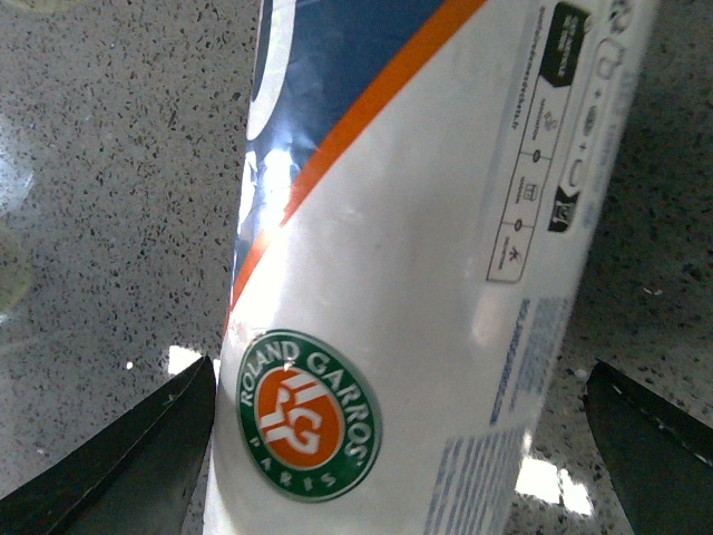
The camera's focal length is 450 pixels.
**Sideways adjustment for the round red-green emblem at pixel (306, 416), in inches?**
0.7 inches to the left

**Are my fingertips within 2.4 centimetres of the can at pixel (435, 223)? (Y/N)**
N

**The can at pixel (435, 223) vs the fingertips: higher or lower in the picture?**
higher

